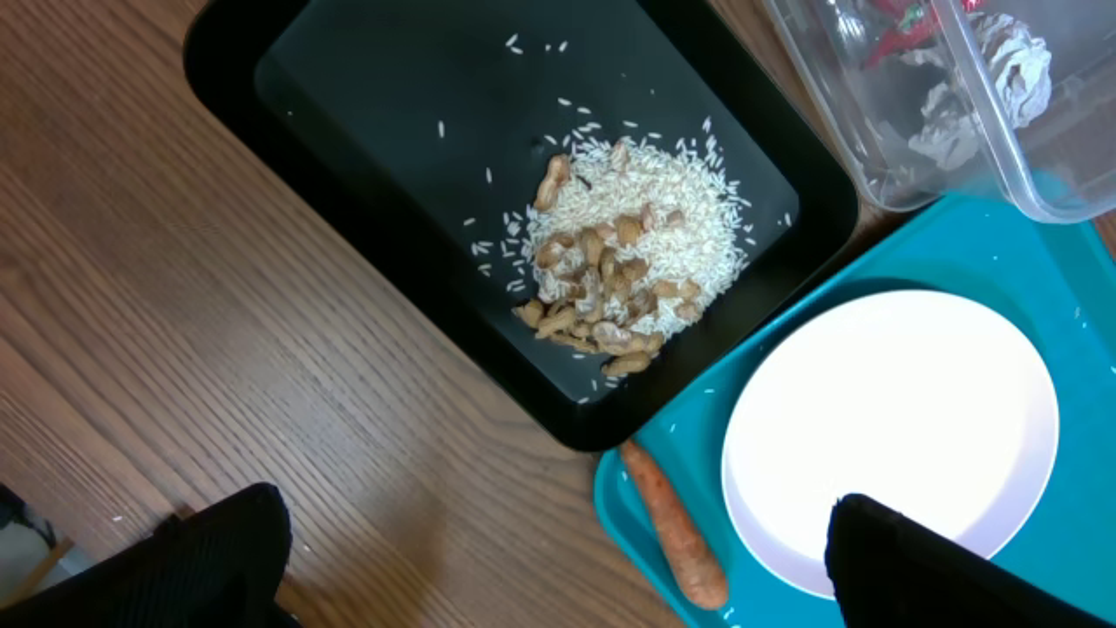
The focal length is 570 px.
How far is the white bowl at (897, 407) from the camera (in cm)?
31.1
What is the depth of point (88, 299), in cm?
30.1
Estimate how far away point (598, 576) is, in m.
0.349
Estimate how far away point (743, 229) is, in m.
0.299
